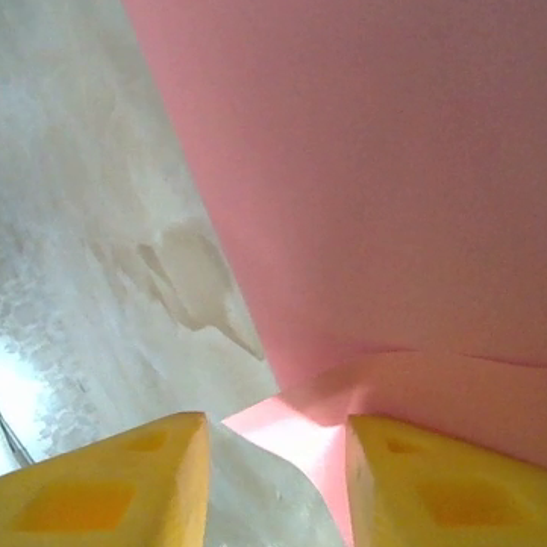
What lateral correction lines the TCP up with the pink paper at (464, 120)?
Right: 0.018 meters.
